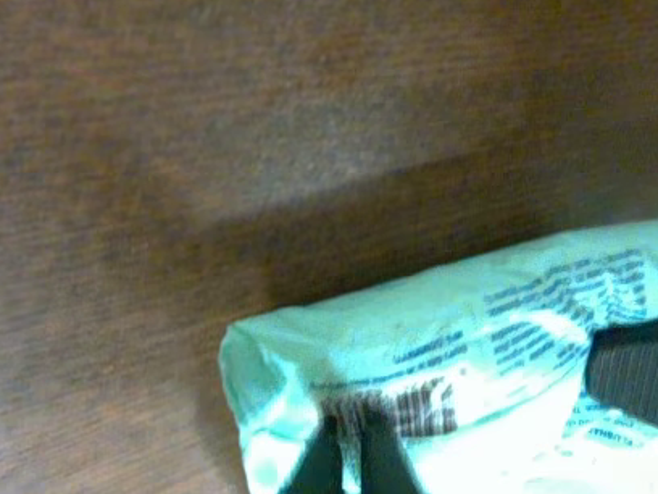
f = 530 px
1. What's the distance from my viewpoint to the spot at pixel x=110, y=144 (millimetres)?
Its depth is about 76 mm.
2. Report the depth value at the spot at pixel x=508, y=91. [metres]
The spot at pixel x=508, y=91 sits about 0.102 m away.
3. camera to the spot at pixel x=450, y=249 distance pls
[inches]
The spot at pixel x=450, y=249 sits about 4.4 in away.
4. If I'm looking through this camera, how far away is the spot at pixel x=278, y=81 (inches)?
3.2 in from the camera.
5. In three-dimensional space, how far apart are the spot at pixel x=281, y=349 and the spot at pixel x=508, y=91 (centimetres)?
Looks like 6.6 cm.
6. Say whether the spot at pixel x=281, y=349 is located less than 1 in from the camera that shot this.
nope
